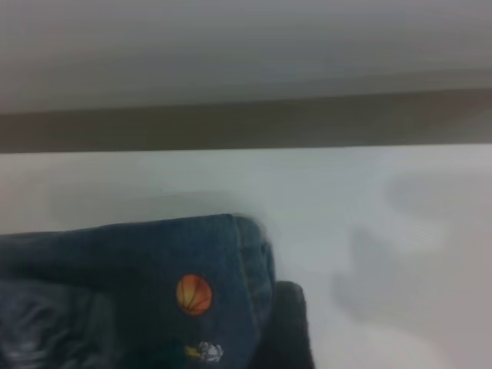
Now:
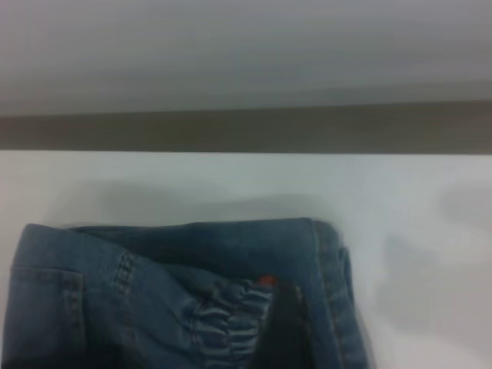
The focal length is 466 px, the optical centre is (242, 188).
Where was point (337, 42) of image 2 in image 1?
[256, 37]
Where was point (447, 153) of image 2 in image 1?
[365, 145]
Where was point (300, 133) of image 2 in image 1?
[226, 129]
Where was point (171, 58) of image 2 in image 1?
[88, 54]
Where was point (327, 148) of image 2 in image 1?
[253, 143]
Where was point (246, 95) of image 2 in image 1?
[170, 91]
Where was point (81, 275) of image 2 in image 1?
out of view
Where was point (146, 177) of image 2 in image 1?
[67, 178]
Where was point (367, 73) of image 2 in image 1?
[289, 68]
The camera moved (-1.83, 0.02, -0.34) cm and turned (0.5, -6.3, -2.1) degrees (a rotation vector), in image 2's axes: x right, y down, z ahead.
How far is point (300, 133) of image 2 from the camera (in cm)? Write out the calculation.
In image 1: (226, 129)
Lens distortion: small
With the camera's turn undone = (226, 129) rotated by (-0.5, 6.3, 2.1) degrees = (279, 133)
Shift in x = 279 - 300 = -21 px
Pixels from centre = 279 - 242 = 37 px
Depth = (focal length × move right - pixels from centre × move ahead) / shift = (466 × (-1.83) - 37 × (-0.34)) / (-21) = (-852.78 - (-12.58)) / (-21) = -840.2 / (-21) = 40.0 cm
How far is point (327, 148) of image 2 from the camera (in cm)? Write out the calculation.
In image 1: (253, 143)
Lens distortion: small
With the camera's turn undone = (253, 143) rotated by (-0.5, 6.3, 2.1) degrees = (306, 148)
Shift in x = 306 - 327 = -21 px
Pixels from centre = 306 - 242 = 64 px
Depth = (focal length × move right - pixels from centre × move ahead) / shift = (466 × (-1.83) - 64 × (-0.34)) / (-21) = (-852.78 - (-21.76)) / (-21) = -831.02 / (-21) = 39.6 cm
